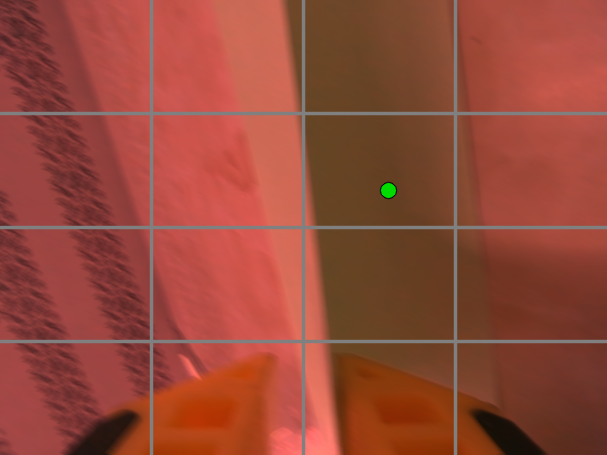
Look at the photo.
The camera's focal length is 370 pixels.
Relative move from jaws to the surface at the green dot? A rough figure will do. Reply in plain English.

I can touch the surface at the green dot with my fingertips by moving 0.02 m right, 0.04 m up and 0.01 m forward.

